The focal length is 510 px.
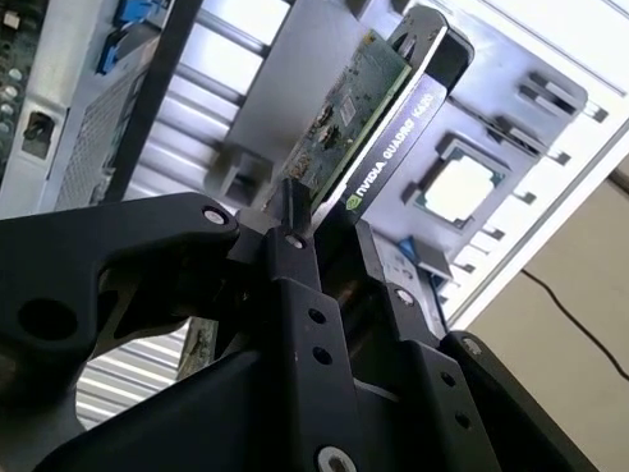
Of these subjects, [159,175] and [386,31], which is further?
[159,175]

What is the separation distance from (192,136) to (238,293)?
29.5cm

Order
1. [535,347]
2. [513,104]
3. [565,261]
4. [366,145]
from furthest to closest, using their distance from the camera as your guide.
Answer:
[535,347] → [565,261] → [513,104] → [366,145]

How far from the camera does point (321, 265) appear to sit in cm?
13.8

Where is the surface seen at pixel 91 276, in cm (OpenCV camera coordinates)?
(-3.3, 0.6, 7.4)

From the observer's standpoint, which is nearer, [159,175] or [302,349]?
[302,349]

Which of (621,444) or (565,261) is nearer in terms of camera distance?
(565,261)

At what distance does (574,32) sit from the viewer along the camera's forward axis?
348 millimetres

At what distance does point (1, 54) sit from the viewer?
321 millimetres

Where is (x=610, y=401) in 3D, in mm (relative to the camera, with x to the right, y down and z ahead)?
(1048, 585, 1801)

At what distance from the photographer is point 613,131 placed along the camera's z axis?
38.7 cm

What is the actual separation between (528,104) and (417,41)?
10.56 inches

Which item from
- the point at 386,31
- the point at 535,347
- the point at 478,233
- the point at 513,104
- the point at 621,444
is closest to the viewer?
the point at 386,31

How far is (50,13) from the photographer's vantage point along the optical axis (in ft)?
0.579

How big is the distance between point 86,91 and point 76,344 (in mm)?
174

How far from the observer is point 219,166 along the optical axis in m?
0.383

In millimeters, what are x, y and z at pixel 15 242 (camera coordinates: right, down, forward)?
(-44, 1, 73)

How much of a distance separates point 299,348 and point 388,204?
0.332 meters

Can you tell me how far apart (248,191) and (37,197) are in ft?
0.549

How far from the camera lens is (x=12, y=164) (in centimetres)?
20.6

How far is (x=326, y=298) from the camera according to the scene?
9.7 centimetres

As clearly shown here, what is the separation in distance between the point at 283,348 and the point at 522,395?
0.055 metres

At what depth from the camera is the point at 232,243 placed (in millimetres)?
106
